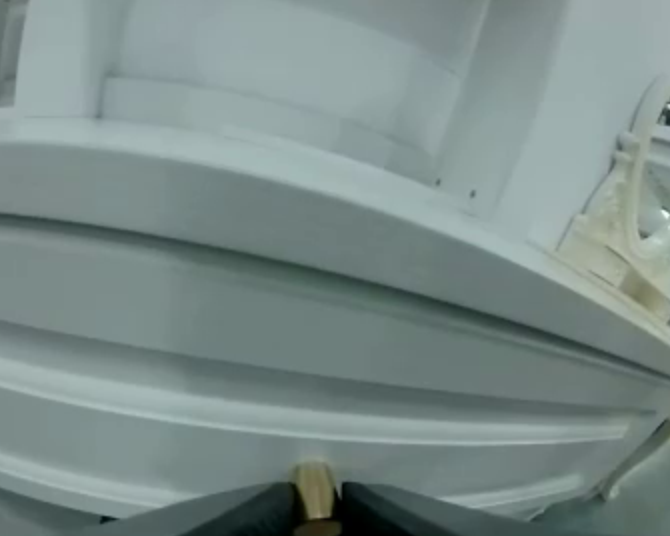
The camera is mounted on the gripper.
Query: Can you tell me whether pixel (119, 115) or pixel (547, 251) is closer to the camera?
Result: pixel (119, 115)
Query: how far apart pixel (275, 137) and pixel (303, 131)
Use cm.
Result: 5.9
Query: What's the distance to pixel (303, 131) from the camera position (cm)?
Result: 60.9
